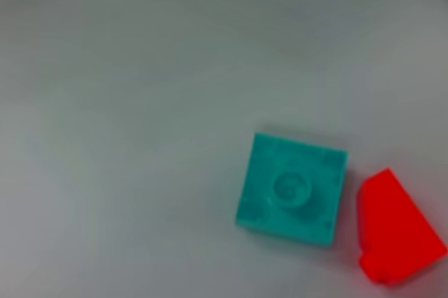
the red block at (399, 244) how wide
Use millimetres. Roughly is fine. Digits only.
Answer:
22
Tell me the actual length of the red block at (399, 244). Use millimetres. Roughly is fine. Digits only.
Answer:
31
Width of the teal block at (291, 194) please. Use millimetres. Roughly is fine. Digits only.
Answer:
32
